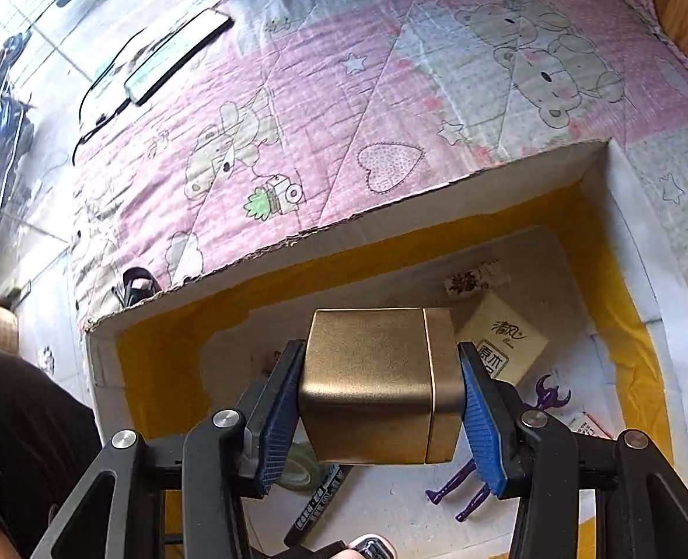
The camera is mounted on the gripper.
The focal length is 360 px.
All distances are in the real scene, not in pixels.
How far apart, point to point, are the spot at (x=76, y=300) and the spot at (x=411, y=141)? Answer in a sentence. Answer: They're about 16.0 in apart.
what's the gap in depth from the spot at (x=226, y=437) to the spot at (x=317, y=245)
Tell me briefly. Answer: Just about 3.4 in.
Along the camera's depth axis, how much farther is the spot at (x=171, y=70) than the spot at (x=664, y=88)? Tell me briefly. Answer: Around 6.1 in, I think.
